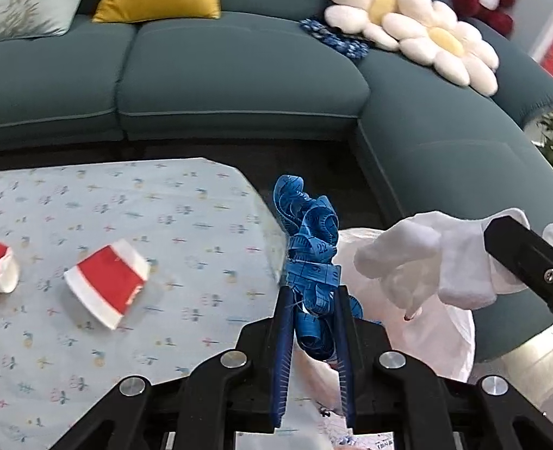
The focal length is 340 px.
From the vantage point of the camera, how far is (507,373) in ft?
2.89

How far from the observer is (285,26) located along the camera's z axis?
3.272 feet

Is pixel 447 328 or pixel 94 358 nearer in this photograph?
pixel 94 358

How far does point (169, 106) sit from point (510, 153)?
972mm

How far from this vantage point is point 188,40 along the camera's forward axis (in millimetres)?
825

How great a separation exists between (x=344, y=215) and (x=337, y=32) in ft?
2.25

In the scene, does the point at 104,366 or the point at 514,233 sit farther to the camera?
the point at 104,366

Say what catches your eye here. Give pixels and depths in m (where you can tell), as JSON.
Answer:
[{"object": "desk", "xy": [40, 372]}, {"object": "crumpled blue measuring tape", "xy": [310, 235], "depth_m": 0.129}]

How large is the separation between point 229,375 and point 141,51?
0.94m

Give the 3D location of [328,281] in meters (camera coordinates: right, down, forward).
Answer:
(0.019, 0.021, 0.123)

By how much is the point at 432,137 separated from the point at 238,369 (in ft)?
2.78

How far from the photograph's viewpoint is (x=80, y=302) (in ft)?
1.12

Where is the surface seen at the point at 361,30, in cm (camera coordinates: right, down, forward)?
(31.7, -75.5, 111.4)

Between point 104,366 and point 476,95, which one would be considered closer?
point 104,366

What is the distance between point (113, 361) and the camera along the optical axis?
314mm

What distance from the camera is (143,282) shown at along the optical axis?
13.94 inches

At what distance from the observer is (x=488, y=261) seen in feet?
0.39

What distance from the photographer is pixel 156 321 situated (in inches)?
13.96
